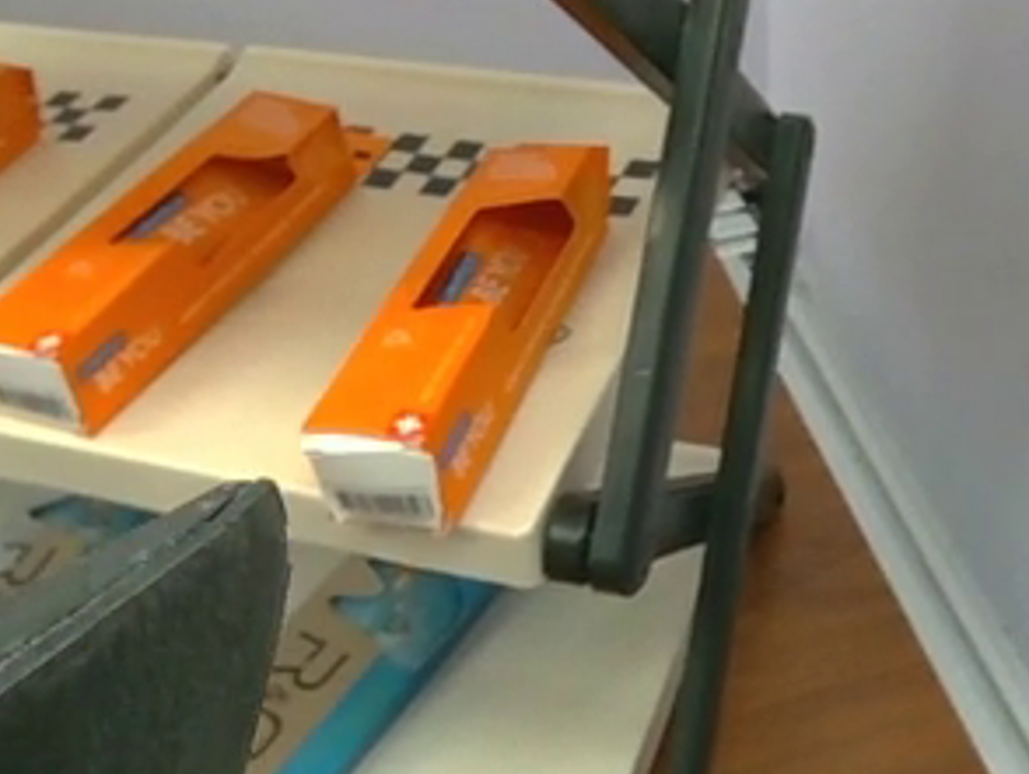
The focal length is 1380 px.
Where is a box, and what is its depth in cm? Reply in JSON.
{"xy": [85, 330], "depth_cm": 40.6}
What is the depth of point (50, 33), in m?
0.627
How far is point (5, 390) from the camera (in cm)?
41.1
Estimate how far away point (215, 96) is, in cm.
58.0
